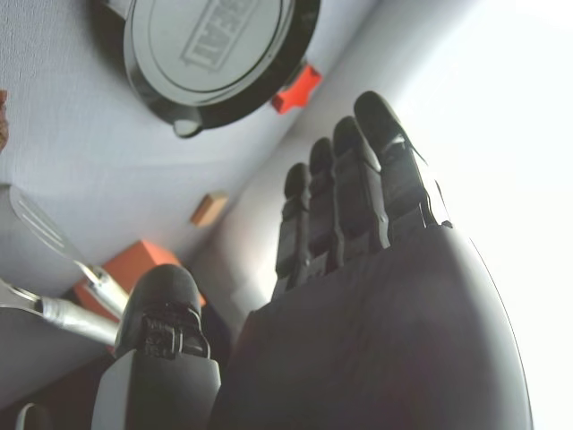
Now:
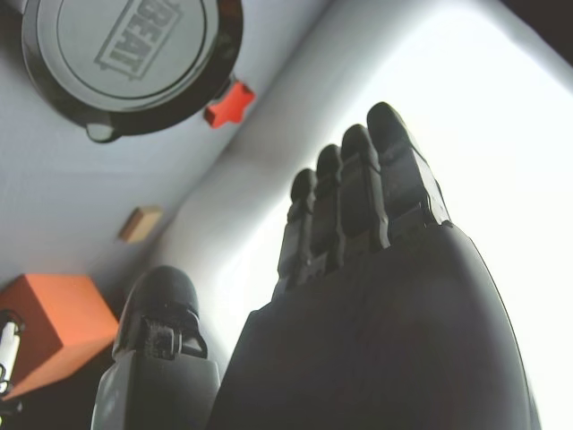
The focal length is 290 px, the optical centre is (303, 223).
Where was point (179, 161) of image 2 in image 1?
[246, 148]
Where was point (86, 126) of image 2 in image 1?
[173, 123]
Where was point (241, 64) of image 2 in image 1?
[313, 46]
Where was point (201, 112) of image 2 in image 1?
[272, 99]
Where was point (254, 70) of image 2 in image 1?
[324, 50]
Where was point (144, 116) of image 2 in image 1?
[221, 107]
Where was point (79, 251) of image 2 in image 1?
[158, 235]
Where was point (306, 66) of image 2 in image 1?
[375, 40]
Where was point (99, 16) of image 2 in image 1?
[186, 12]
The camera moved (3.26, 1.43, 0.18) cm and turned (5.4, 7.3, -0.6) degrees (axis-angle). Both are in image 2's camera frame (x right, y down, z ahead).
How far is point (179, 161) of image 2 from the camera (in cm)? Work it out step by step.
In image 1: (246, 148)
Lens distortion: small
Without the rotation = (246, 148) rotated by (-5.4, -7.3, 0.6) degrees = (209, 174)
Parallax in x = 209 - 179 = 30 px
Pixels from centre = 209 - 303 = -94 px
Depth = (focal length * move right - pixels from centre * move ahead) / parallax = (290 * 3.26 - (-94) * 0.18) / 30 = (945.4 - (-16.92)) / 30 = 962.32 / 30 = 32.1 cm
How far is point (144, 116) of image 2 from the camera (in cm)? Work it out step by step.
In image 1: (221, 107)
Lens distortion: small
Without the rotation = (221, 107) rotated by (-5.4, -7.3, 0.6) degrees = (184, 132)
Parallax in x = 184 - 144 = 40 px
Pixels from centre = 184 - 303 = -119 px
Depth = (focal length * move right - pixels from centre * move ahead) / parallax = (290 * 3.26 - (-119) * 0.18) / 40 = (945.4 - (-21.42)) / 40 = 966.82 / 40 = 24.2 cm
